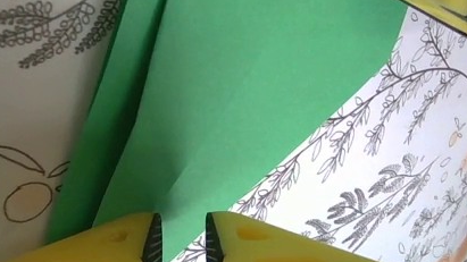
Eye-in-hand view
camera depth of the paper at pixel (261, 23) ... 4 in
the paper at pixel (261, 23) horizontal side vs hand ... right
